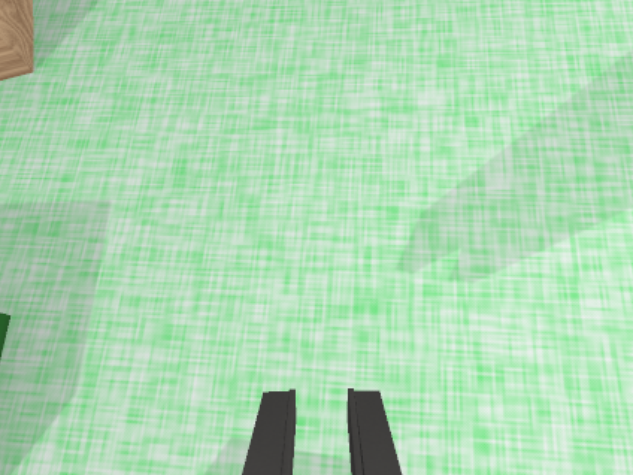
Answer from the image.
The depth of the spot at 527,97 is 16.9 centimeters.
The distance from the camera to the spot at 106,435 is 14.3 centimeters.
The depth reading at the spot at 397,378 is 13.9 centimeters.
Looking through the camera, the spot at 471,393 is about 13.5 centimeters away.
